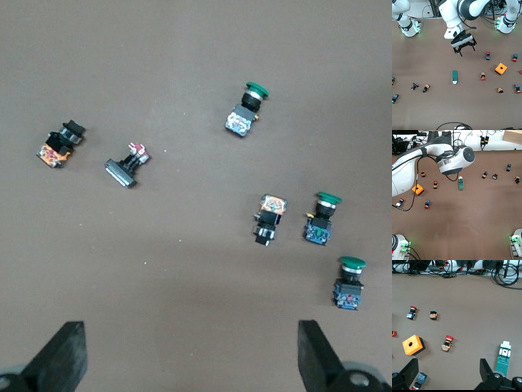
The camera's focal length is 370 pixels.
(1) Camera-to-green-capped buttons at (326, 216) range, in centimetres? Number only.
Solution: 56
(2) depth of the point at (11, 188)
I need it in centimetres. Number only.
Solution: 61
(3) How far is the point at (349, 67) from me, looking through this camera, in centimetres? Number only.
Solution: 56
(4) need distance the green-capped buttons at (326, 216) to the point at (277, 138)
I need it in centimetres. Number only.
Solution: 15
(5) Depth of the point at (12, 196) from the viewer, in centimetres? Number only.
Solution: 61
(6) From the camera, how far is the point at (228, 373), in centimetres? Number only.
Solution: 60
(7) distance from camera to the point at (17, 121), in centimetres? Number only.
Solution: 60
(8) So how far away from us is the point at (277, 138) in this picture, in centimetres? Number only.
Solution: 58
